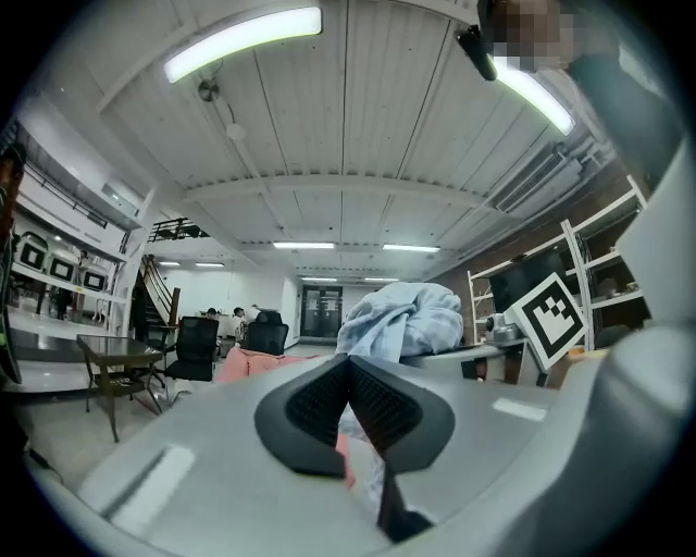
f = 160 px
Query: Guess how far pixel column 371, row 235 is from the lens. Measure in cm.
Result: 364 cm.
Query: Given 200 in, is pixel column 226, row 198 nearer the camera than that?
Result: Yes.
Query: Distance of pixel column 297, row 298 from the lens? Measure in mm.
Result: 4876 mm.
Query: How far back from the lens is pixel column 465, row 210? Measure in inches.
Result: 99 in.
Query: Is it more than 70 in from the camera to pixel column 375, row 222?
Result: Yes.
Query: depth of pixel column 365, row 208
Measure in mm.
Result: 2741 mm.
